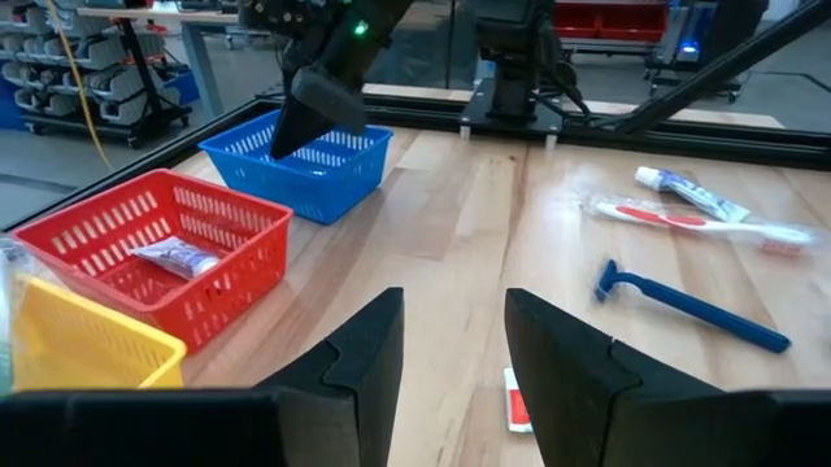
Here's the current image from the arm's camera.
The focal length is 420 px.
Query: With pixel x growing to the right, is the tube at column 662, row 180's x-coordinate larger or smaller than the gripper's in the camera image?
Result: Larger
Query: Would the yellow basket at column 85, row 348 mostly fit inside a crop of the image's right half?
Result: No
